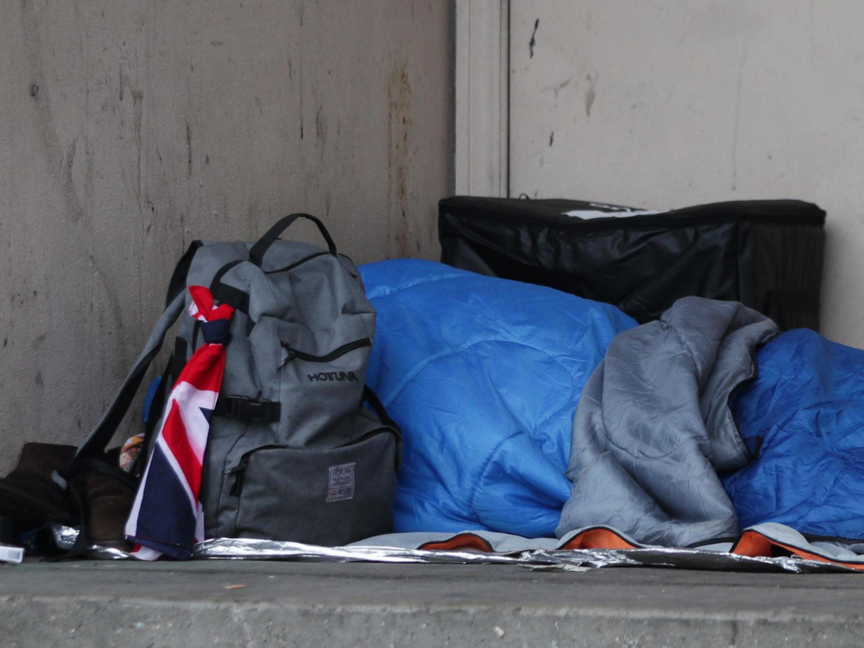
What is the depth value of the grey backpack? (Unit: meters) Format: JSON

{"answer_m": 2.97}

Calculate the distance from the union jack flag at (181,444) to pixel (219,270). (Unit: meters) Format: JSON

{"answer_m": 0.30}

Find the distance between pixel (604,37) and the camera. (Unit: meters) Format: JSON

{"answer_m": 4.42}

What's the camera depth reading for the union jack flag at (181,444)? (Unit: meters) Format: JSON

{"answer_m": 2.89}

Not the pixel distance, the real one: how far is the brown leather boot at (30,490) from the blue sleeping bag at (800,418)? (Unit: meters) Format: JSON

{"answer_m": 1.23}

Depth estimate for the brown leather boot at (30,490), please. (Unit: meters) Format: JSON

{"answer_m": 2.88}

